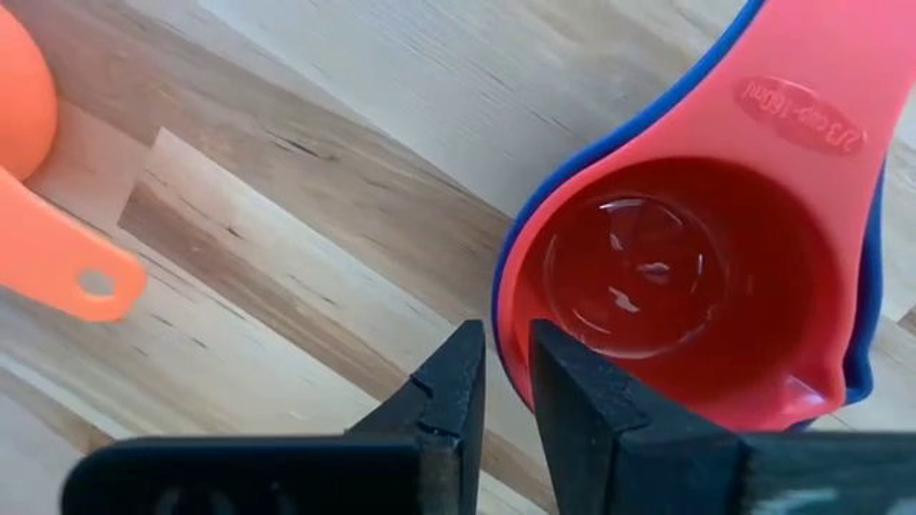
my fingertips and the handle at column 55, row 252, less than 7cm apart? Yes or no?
no
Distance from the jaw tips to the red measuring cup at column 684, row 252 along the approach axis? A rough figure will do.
The red measuring cup at column 684, row 252 is 4cm ahead.
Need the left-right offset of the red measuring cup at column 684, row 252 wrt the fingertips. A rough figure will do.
Looks like 6cm to the right.
